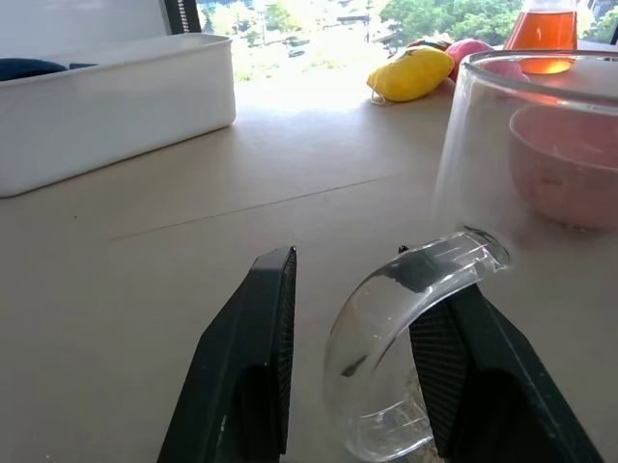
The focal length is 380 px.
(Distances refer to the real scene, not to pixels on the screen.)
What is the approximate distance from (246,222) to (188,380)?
0.773ft

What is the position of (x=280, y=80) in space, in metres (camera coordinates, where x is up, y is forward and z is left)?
(0.253, 0.636, 0.052)

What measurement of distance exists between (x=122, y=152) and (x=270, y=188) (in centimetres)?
17.6

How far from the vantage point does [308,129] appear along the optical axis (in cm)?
45.5

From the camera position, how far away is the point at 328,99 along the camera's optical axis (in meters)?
0.54

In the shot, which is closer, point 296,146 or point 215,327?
point 215,327

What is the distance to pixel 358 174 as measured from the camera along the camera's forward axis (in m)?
0.35

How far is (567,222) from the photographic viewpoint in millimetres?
249

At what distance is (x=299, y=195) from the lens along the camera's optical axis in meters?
0.32

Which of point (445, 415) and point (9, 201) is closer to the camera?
point (445, 415)

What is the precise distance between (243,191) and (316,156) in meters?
0.09

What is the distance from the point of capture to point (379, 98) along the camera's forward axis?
0.52 metres

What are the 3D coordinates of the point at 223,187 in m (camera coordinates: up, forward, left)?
(0.040, 0.344, 0.079)

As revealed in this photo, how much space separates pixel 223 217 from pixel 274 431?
9.74 inches

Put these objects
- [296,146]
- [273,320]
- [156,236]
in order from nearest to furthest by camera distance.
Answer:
[273,320] < [156,236] < [296,146]

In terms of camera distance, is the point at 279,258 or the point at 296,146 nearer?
the point at 279,258

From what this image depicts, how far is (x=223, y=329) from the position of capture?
6.8 cm

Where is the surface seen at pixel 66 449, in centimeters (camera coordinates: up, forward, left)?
(-8.9, 15.4, 10.0)

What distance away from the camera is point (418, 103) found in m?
0.50

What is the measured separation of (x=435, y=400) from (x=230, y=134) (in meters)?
0.43

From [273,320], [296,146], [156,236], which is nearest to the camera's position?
[273,320]

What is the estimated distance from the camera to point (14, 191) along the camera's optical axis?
0.34 metres

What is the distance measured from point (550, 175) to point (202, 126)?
35.8cm
